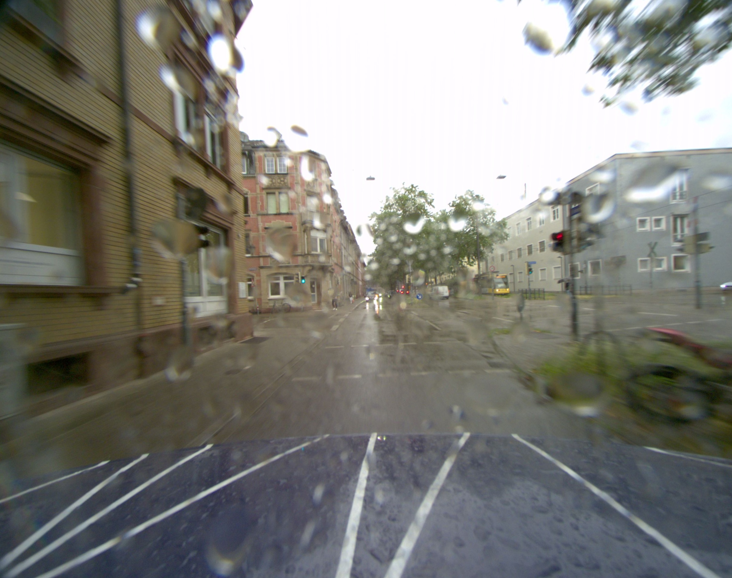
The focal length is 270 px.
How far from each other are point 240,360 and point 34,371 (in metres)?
3.43

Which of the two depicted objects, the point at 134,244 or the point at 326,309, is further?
the point at 326,309

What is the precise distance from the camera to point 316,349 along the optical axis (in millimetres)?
8411

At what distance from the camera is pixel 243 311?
9.06 metres

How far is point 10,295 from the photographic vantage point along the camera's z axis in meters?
3.58

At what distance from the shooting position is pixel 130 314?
4.98m

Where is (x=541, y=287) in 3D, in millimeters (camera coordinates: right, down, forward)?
(24641, -236, 37646)

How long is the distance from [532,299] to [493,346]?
6755 mm

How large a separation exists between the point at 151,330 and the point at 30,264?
1.92 metres

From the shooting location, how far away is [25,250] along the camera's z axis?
4.14 meters

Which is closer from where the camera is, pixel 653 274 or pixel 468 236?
pixel 653 274

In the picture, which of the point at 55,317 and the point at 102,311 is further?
the point at 102,311

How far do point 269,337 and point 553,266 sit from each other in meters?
37.7

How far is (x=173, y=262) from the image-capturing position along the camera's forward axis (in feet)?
19.7

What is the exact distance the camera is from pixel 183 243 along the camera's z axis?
5.45 m

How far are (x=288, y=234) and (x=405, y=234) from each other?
64.2 ft

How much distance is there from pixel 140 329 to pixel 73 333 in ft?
3.48

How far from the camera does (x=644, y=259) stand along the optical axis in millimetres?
25190

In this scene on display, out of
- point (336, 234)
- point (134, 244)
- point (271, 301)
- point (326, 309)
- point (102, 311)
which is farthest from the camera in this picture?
point (336, 234)

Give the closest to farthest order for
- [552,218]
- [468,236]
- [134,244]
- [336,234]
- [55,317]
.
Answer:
[55,317]
[134,244]
[336,234]
[552,218]
[468,236]

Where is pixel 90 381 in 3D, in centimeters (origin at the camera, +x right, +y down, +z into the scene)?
(-403, 136, 412)

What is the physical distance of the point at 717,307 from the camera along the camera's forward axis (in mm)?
10945

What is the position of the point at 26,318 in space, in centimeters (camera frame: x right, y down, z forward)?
(-422, 38, 354)
